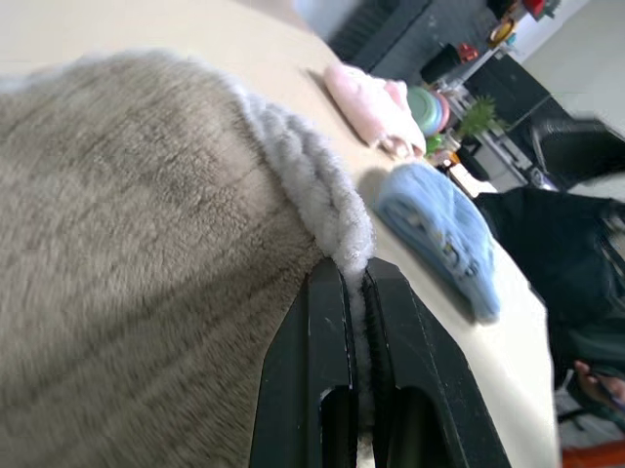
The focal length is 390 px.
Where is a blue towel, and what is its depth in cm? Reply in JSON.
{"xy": [426, 210], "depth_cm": 34.4}
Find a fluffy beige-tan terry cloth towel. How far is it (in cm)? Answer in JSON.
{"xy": [172, 205], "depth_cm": 9.4}
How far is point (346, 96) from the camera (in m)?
0.476
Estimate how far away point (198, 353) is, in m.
0.083
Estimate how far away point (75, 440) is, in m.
0.078
